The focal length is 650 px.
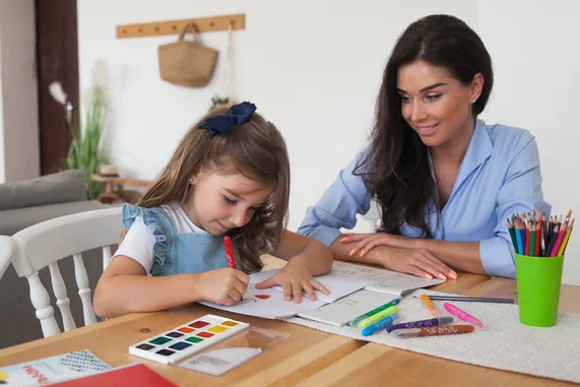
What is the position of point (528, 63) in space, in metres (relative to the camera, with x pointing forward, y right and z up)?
(2.84, 1.04, 0.57)

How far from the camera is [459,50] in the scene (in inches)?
65.2

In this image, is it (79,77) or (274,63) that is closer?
(274,63)

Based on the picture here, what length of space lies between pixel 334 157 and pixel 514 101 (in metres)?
1.44

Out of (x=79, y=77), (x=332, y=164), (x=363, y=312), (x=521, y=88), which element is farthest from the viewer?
(x=79, y=77)

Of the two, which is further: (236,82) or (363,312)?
(236,82)

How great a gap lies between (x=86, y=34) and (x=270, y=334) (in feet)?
17.1

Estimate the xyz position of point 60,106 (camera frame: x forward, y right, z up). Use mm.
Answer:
(6325, -2229, 848)

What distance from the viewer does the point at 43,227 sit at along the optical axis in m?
1.28

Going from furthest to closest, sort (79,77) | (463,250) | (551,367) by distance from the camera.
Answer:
(79,77), (463,250), (551,367)

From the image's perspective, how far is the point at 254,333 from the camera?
3.29ft

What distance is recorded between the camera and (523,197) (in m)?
1.58

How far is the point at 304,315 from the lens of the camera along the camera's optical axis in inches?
42.5

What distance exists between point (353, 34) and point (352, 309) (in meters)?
3.04

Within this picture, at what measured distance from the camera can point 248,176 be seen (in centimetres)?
130

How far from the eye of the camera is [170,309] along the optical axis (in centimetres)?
113

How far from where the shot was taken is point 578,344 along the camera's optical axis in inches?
37.5

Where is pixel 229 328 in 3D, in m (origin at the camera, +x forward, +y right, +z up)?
(1.00, -0.09, -0.21)

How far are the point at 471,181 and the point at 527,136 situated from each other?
19cm

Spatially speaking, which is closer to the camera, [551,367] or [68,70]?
[551,367]

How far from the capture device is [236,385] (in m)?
0.81

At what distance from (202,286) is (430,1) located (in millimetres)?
2915

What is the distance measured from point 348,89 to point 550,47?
1416 millimetres
